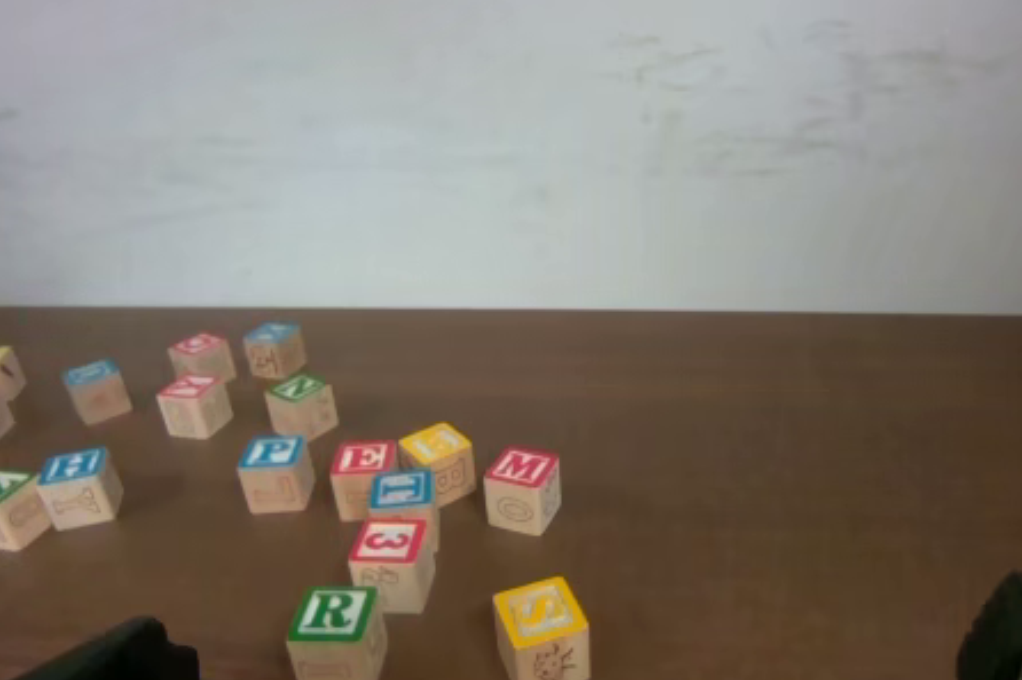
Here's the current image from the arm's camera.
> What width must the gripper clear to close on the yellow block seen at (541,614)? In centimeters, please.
3.0 cm
